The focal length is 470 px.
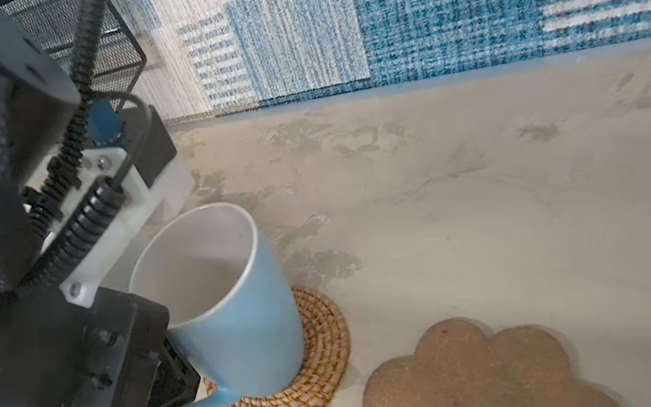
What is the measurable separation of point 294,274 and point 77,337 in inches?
9.04

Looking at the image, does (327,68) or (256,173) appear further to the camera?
(327,68)

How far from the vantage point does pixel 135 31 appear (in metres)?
0.56

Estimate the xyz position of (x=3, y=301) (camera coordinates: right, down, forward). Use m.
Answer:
(-0.105, 0.029, 0.132)

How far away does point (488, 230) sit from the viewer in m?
0.36

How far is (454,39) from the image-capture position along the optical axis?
0.49 metres

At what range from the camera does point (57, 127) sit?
10.6 cm

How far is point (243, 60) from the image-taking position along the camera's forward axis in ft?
1.82

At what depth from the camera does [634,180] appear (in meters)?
0.35

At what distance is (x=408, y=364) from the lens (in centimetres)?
29.9

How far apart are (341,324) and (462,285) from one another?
7.7 cm

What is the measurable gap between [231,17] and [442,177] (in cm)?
27.9

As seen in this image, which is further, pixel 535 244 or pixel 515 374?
pixel 535 244

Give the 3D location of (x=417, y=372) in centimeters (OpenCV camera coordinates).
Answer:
(5.1, 9.4, 29.4)

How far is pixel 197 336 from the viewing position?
231 mm

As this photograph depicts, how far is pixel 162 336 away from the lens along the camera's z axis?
0.17 meters

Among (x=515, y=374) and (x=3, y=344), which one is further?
(x=515, y=374)

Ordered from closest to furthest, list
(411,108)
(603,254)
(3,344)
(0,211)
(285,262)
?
(0,211) < (3,344) < (603,254) < (285,262) < (411,108)

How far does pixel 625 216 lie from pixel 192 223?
0.25 metres

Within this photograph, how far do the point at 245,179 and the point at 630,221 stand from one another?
0.29 metres

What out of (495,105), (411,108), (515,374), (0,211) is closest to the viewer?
(0,211)

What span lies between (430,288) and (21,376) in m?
0.26

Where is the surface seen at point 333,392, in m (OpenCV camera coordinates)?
(0.004, 0.112, 0.302)
